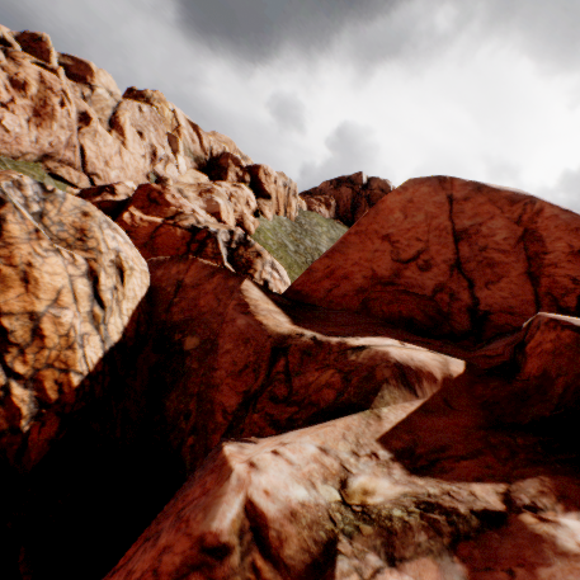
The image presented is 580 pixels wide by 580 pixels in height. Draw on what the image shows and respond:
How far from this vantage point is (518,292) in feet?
61.6

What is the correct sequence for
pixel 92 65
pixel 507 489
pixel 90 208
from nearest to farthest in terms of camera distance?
pixel 507 489
pixel 90 208
pixel 92 65

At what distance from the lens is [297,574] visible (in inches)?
236

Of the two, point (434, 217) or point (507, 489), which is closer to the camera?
point (507, 489)

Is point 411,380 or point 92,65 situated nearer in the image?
point 411,380

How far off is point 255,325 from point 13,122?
20302mm

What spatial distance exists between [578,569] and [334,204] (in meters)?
67.9

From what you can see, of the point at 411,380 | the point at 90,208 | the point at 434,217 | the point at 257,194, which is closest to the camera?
the point at 411,380

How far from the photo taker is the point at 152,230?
78.9 ft

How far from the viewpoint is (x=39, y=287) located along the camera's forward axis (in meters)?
13.8

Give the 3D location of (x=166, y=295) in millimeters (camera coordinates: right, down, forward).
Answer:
(-5771, 314, 19906)

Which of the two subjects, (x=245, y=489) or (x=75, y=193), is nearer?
(x=245, y=489)

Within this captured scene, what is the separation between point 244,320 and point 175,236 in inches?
438

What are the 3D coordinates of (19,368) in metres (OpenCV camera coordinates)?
(-8.08, 2.42, 12.77)

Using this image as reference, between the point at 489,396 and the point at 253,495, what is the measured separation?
7913 millimetres

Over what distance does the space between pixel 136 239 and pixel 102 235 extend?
684 centimetres

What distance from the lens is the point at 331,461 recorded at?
25.9 ft

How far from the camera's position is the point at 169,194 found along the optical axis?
86.2ft

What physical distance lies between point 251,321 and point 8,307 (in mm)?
7431

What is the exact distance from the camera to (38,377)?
12970 mm

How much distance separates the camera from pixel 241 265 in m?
25.0

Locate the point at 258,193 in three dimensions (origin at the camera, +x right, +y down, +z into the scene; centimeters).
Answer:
(-392, -1250, 5515)

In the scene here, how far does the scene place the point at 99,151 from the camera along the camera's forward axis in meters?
30.6
